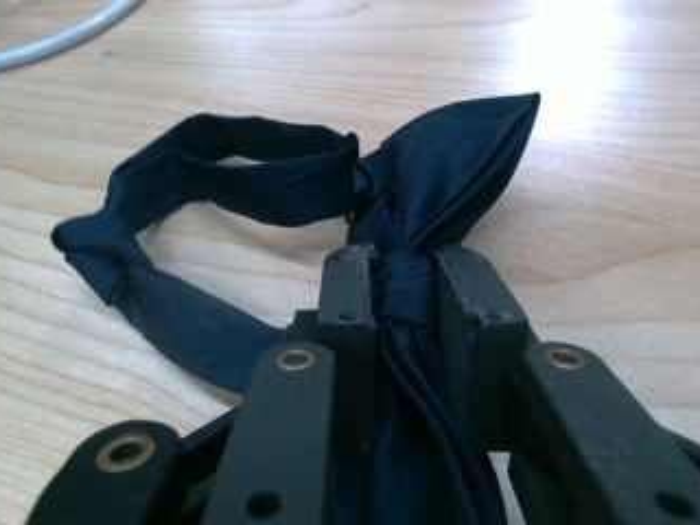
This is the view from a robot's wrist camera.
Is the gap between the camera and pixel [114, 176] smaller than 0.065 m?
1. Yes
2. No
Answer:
2. No
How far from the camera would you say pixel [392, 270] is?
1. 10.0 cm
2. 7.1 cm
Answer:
1. 10.0 cm
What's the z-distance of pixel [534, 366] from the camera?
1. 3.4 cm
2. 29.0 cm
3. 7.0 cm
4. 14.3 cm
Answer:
3. 7.0 cm
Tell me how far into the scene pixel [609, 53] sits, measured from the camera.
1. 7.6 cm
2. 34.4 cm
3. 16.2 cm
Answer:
3. 16.2 cm
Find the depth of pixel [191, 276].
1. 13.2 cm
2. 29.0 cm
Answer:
1. 13.2 cm
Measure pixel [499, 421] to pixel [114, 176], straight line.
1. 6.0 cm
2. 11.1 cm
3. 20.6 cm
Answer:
2. 11.1 cm
